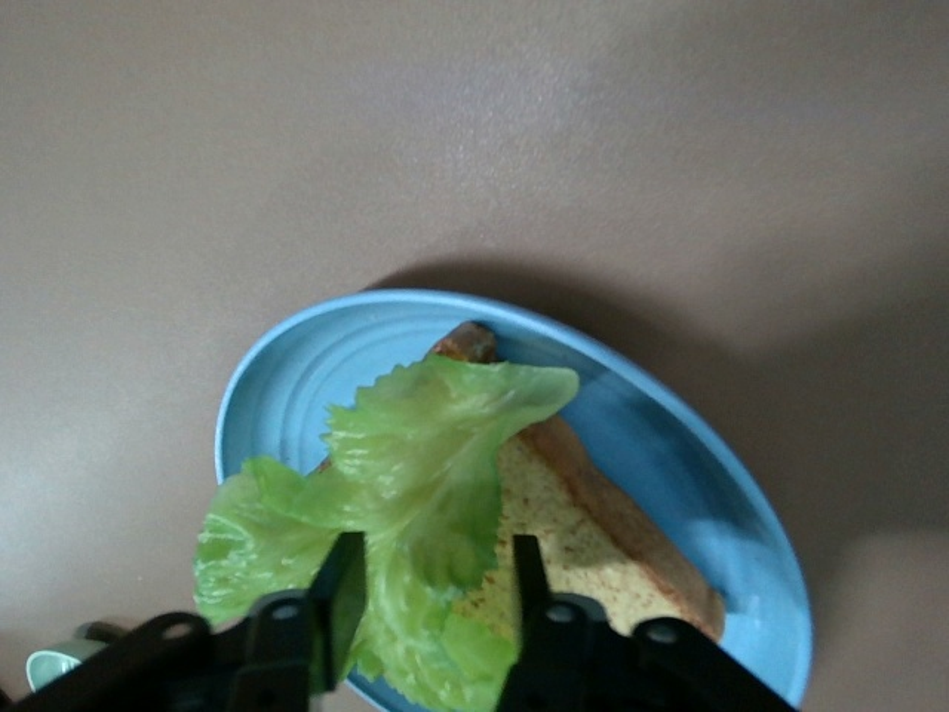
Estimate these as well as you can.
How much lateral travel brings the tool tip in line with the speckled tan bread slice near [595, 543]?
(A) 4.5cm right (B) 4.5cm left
A
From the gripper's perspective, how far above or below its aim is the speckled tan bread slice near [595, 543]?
0.6cm up.
